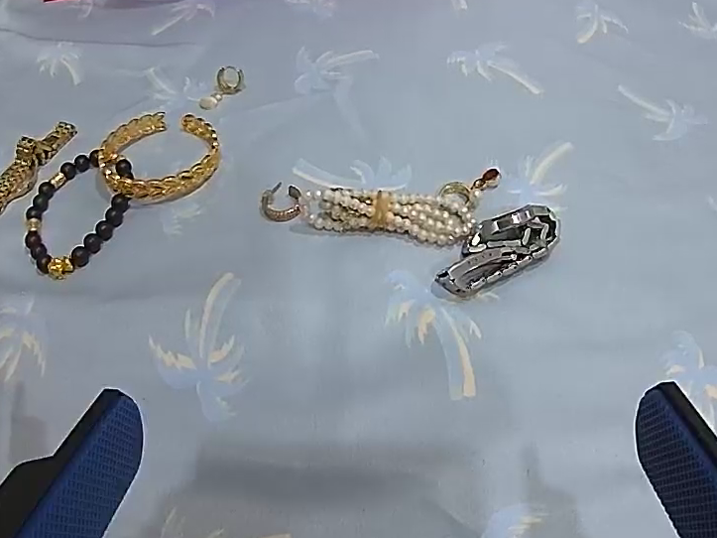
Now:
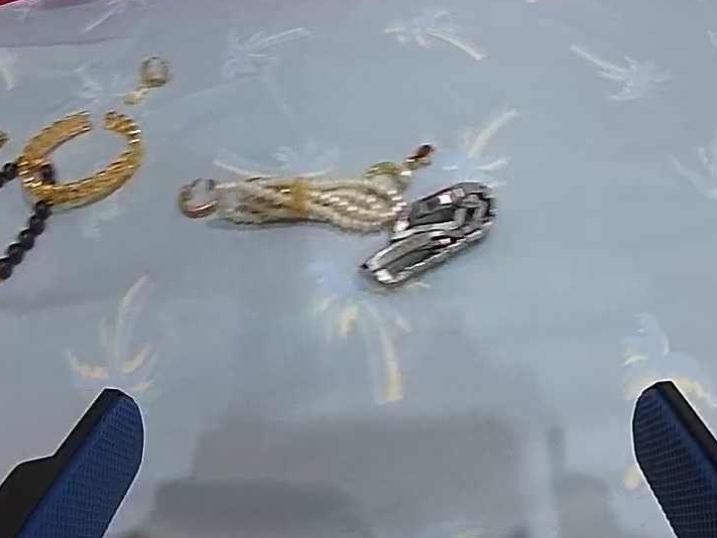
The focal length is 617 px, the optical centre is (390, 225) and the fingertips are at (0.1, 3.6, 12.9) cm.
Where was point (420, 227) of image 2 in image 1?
[491, 243]
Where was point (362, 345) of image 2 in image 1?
[438, 347]
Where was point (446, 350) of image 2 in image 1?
[513, 355]
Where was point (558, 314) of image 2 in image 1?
[610, 328]
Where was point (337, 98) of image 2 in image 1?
[407, 120]
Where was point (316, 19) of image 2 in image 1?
[382, 42]
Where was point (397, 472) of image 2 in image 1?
[469, 461]
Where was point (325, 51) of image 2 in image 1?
[391, 74]
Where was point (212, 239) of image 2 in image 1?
[295, 243]
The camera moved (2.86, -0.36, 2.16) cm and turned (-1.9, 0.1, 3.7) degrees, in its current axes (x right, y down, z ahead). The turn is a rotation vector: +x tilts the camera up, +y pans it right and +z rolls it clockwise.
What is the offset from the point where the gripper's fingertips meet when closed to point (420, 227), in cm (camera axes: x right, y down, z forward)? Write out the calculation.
In image 1: (491, 243)
Lens distortion: small
Without the rotation = (491, 243) rotated by (1.9, -0.1, -3.7) degrees = (490, 216)
Shift in x = 490 - 420 = 70 px
Pixels from centre = 490 - 390 = 100 px
Depth = (focal length * move right - pixels from centre * move ahead) / shift = (617 * 2.86 - 100 * 2.16) / 70 = (1764.62 - 216) / 70 = 1548.62 / 70 = 22.1 cm
Right of the camera = (x - centre x) * depth / focal length = (420 - 390) * 22.1 / 617 = 1.1 cm
Down from the camera = (y - centre y) * depth / focal length = (227 - 225) * 22.1 / 617 = 0.1 cm
Offset = (right, down, depth) - fingertips = (1.1, 0.1, 22.1) - (0.1, 3.6, 12.9) = (1.0, -3.5, 9.2) cm
Would closing now pinch that exact spot? no
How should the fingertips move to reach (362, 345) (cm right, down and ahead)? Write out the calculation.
In image 1: (438, 347)
Lens distortion: small
Without the rotation = (438, 347) rotated by (1.9, -0.1, -3.7) degrees = (444, 323)
Shift in x = 444 - 362 = 82 px
Pixels from centre = 444 - 390 = 54 px
Depth = (focal length * move right - pixels from centre * move ahead) / shift = (617 * 2.86 - 54 * 2.16) / 82 = (1764.62 - 116.64) / 82 = 1647.98 / 82 = 20.1 cm
Right of the camera = (x - centre x) * depth / focal length = (362 - 390) * 20.1 / 617 = -0.9 cm
Down from the camera = (y - centre y) * depth / focal length = (345 - 225) * 20.1 / 617 = 3.9 cm
Offset = (right, down, depth) - fingertips = (-0.9, 3.9, 20.1) - (0.1, 3.6, 12.9) = (-1.0, 0.3, 7.2) cm
Would closing now pinch that exact spot? no
